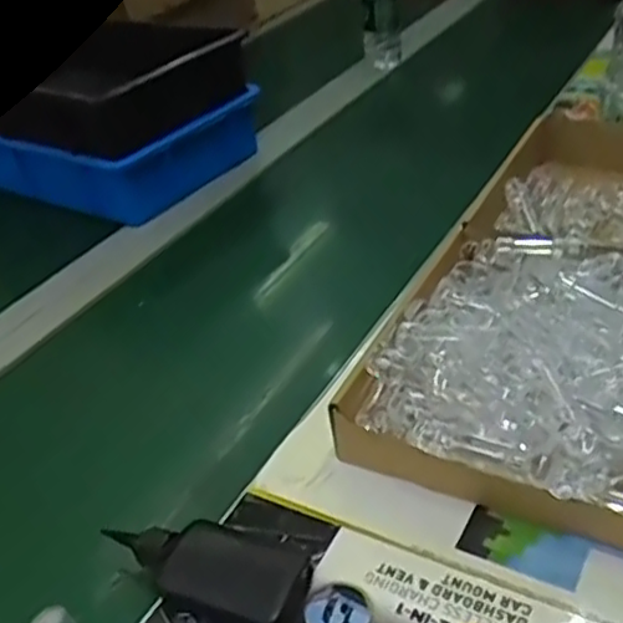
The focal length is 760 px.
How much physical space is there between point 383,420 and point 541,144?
51.3 cm

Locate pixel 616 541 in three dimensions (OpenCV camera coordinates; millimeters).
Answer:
(188, 142, 468)

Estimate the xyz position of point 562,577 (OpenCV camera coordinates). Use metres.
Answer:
(0.155, 0.164, 0.470)

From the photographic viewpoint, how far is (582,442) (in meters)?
0.483

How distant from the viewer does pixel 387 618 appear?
46.5cm

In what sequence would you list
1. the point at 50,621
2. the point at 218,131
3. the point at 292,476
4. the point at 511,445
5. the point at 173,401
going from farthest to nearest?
1. the point at 173,401
2. the point at 218,131
3. the point at 292,476
4. the point at 511,445
5. the point at 50,621

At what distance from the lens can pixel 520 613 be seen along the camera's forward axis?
45.5 cm

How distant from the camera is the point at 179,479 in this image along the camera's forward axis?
154.0 centimetres

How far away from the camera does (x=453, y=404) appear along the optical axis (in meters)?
0.509

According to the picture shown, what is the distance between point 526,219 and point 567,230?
1.70 inches

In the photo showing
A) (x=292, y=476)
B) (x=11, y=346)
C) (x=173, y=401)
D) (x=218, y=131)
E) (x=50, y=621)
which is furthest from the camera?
(x=173, y=401)

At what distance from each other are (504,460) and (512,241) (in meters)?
0.272

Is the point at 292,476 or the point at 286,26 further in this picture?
the point at 286,26

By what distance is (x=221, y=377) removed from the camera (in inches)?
58.68

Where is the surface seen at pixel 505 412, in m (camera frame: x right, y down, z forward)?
(0.126, 0.065, 0.493)

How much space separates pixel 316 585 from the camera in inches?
19.46

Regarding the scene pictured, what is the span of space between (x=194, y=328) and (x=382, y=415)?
3.116 feet

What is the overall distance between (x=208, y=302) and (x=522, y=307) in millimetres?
932

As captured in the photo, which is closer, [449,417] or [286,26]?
[449,417]

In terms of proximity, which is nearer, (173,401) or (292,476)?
(292,476)

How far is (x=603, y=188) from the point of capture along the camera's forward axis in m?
0.845

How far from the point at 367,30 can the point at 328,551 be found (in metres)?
1.070

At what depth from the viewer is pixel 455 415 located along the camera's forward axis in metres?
0.505
